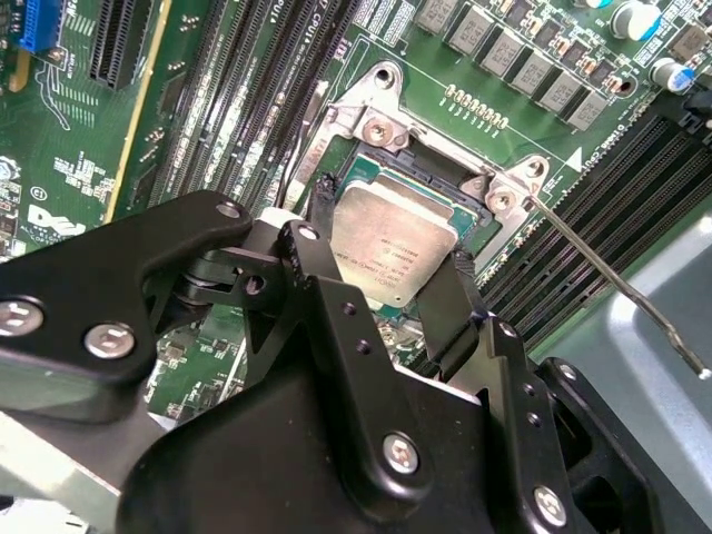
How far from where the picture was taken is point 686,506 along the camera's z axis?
3.45 inches

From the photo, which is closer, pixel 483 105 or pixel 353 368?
pixel 353 368

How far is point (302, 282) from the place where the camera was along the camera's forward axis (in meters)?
0.095

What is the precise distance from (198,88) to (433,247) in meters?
0.087

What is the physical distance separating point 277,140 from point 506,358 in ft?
0.295

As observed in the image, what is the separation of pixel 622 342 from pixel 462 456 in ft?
0.382

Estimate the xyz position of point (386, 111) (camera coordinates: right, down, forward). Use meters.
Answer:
(0.009, -0.044, 0.127)

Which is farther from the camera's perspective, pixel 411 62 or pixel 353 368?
pixel 411 62

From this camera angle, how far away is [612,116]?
5.13 inches

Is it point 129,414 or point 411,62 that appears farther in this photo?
point 411,62

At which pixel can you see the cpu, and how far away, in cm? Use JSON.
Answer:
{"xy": [392, 248], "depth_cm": 14.8}

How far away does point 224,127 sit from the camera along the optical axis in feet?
0.430

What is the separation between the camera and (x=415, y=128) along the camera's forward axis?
0.127m

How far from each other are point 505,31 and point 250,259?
0.086 m

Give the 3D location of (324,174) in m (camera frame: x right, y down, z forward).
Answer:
(-0.010, -0.029, 0.141)

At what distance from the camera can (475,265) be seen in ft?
0.529

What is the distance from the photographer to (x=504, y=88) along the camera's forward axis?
0.126 meters

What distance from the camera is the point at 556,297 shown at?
0.556ft
